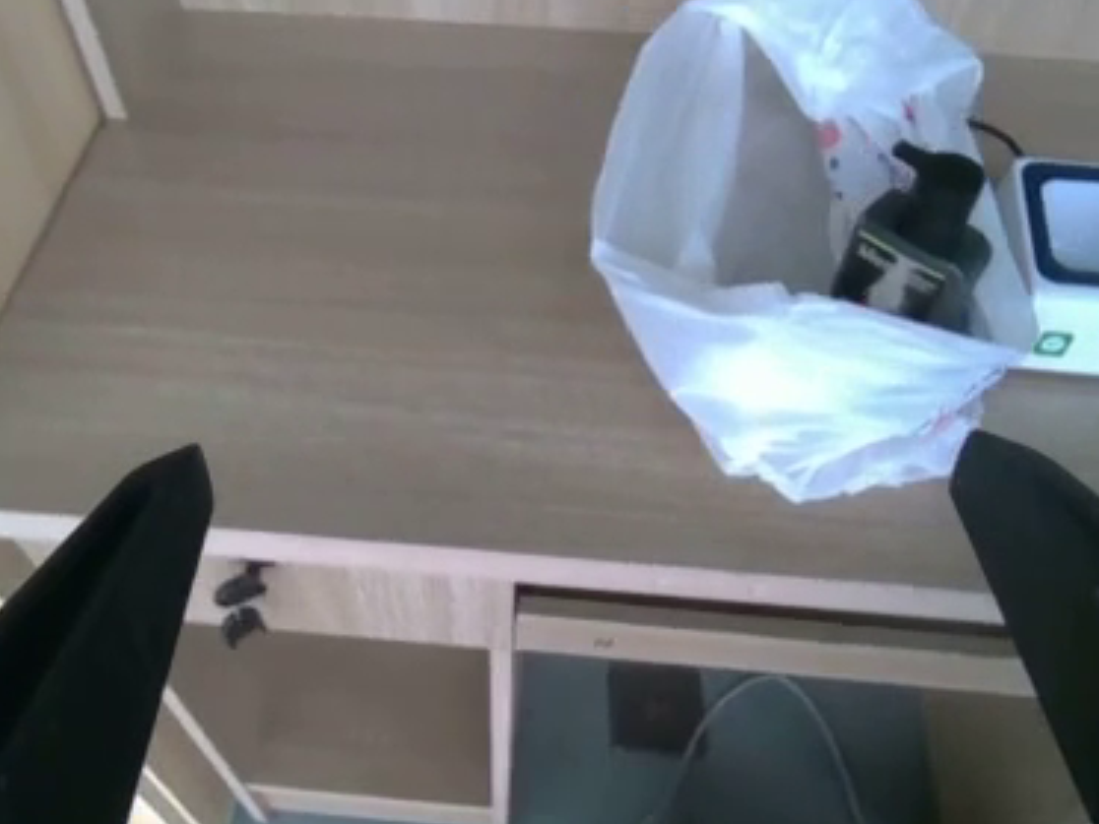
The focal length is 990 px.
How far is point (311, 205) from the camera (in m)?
0.62
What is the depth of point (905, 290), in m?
0.48
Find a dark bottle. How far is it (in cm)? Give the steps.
Location: (917, 255)
Edges: (863, 215), (987, 253)
Apparent span = sqrt((987 - 863)^2 + (253 - 215)^2) = 130 px
Physical span: about 6.0 cm
Depth = focal length * physical span / apparent span = 990 * 6.0 / 130 = 45.7 cm
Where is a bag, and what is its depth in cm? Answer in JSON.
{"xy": [799, 69], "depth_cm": 59.2}
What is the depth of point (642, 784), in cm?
110.2
